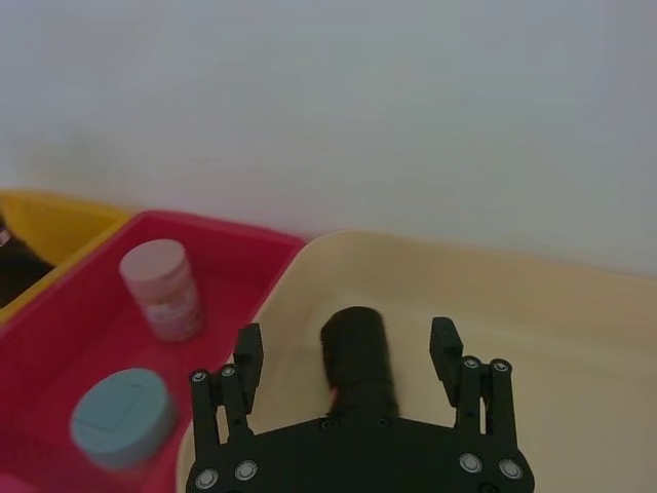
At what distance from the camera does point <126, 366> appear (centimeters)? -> Around 33.9cm.
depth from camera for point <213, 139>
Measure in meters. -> It's 0.351m away.
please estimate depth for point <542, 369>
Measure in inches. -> 12.9in from the camera.
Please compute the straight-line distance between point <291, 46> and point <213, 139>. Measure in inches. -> Looks like 4.5in.
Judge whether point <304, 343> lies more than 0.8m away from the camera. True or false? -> false
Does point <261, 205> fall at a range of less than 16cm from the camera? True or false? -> false
